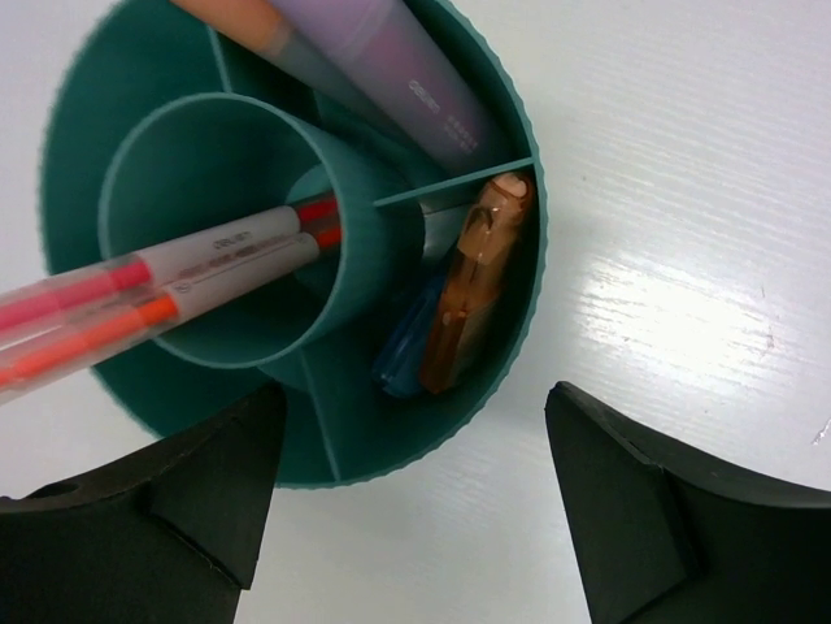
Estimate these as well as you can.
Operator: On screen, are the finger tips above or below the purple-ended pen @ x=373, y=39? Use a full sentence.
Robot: The finger tips appear below the purple-ended pen @ x=373, y=39 in the picture.
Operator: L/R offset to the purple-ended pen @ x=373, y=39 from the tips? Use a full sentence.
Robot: To line the gripper up with the purple-ended pen @ x=373, y=39, it needs to move 0.9 centimeters to the left.
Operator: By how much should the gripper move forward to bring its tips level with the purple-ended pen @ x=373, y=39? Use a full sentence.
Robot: To be level with the purple-ended pen @ x=373, y=39, the gripper must still advance 4.7 centimeters.
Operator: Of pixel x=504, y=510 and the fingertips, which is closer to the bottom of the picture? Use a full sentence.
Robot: Pixel x=504, y=510 is nearer the bottom of the picture than the fingertips.
